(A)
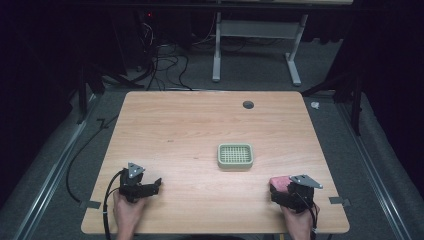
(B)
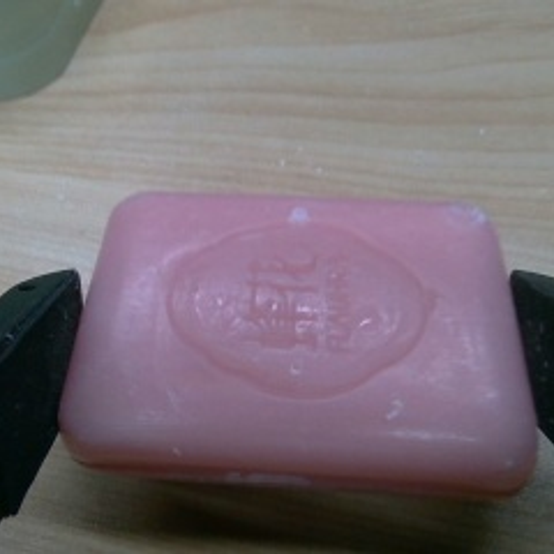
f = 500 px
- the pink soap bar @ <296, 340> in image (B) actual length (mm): 70
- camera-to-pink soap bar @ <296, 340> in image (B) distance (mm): 77
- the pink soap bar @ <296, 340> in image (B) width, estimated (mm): 47
